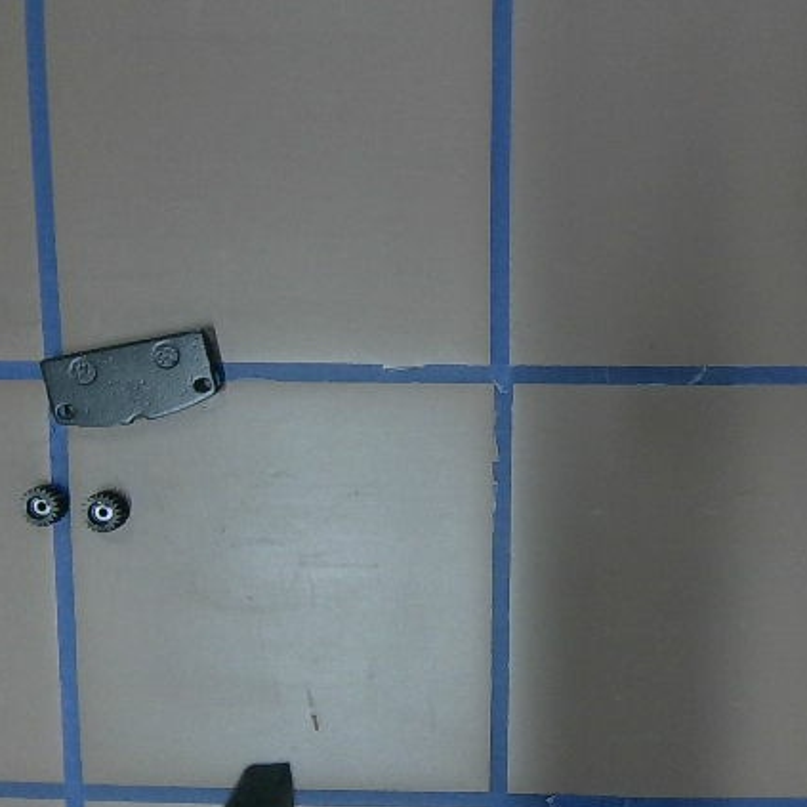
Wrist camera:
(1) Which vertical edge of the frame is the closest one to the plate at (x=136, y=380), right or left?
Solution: Left
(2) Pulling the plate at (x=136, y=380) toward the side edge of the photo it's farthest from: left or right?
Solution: Right
